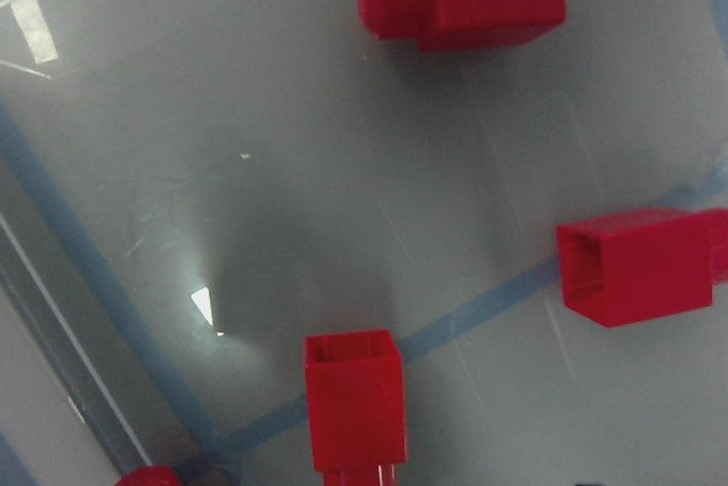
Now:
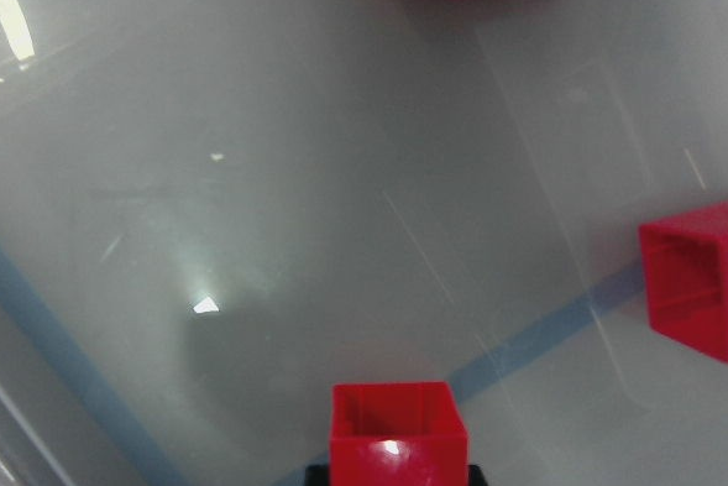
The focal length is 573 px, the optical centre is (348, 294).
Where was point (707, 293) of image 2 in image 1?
[599, 277]
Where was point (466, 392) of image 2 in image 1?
[423, 349]
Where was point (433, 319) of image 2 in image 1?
[400, 290]
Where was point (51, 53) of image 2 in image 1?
[126, 70]
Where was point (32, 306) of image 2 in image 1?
[94, 260]
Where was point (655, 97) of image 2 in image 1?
[575, 131]
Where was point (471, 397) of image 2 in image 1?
[427, 353]
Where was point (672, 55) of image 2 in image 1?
[588, 101]
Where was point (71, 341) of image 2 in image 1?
[121, 289]
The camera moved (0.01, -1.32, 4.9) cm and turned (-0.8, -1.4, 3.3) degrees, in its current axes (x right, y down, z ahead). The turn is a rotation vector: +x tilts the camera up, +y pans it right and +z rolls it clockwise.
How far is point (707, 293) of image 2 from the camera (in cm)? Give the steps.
Same point in image 1: (599, 277)
Lens distortion: small
Without the rotation = (599, 277) rotated by (0.8, 1.4, -3.3) degrees = (614, 254)
Shift in x = 614 - 707 = -93 px
Pixels from centre = 614 - 348 = 266 px
Depth = (focal length × move right - pixels from centre × move ahead) / shift = (573 × 0.01 - 266 × 4.9) / (-93) = (5.73 - 1303.4) / (-93) = -1297.67 / (-93) = 14.0 cm
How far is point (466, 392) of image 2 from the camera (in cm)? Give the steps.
Same point in image 1: (423, 349)
Lens distortion: small
Without the rotation = (423, 349) rotated by (0.8, 1.4, -3.3) degrees = (440, 336)
Shift in y = 336 - 392 = -56 px
Pixels from centre = 336 - 294 = 42 px
Depth = (focal length × move down - pixels from centre × move ahead) / shift = (573 × (-1.32) - 42 × 4.9) / (-56) = (-756.36 - 205.8) / (-56) = -962.16 / (-56) = 17.2 cm
